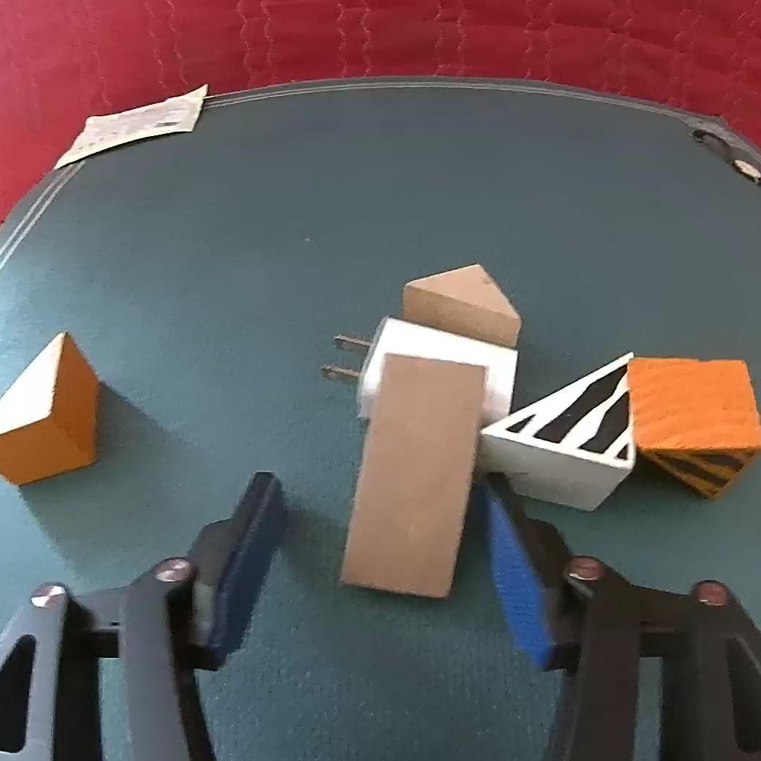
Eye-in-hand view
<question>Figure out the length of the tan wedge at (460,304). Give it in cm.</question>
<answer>approximately 3.6 cm</answer>
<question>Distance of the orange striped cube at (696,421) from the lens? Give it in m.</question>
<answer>approximately 0.099 m</answer>
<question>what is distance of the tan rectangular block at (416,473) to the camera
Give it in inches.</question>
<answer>approximately 4.1 in</answer>
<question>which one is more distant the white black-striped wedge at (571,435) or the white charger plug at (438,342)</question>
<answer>the white charger plug</answer>
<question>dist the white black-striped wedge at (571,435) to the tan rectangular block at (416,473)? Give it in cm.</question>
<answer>approximately 4.0 cm</answer>
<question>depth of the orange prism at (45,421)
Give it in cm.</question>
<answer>approximately 11.2 cm</answer>
